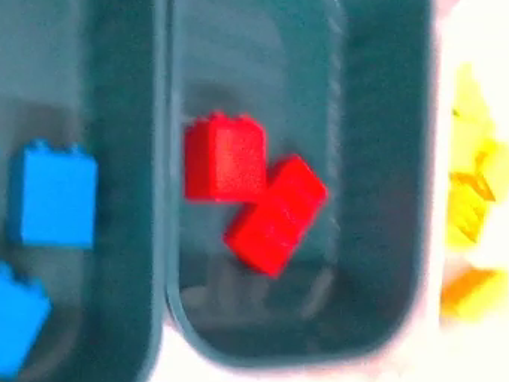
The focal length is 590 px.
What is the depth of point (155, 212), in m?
0.246
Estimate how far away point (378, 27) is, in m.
0.351
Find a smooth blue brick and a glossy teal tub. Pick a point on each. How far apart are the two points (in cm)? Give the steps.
Smooth blue brick: at (52, 184), depth ≈ 25.5 cm
Glossy teal tub: at (302, 15), depth ≈ 35.8 cm
Gap in the image plane ≈ 17.3 cm
Depth gap = 35.8 - 25.5 = 10.3 cm
Total distance = √(gap in the image plane² + depth gap²) = √(17.3² + 10.3²) = 20.1 cm
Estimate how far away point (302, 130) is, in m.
0.364
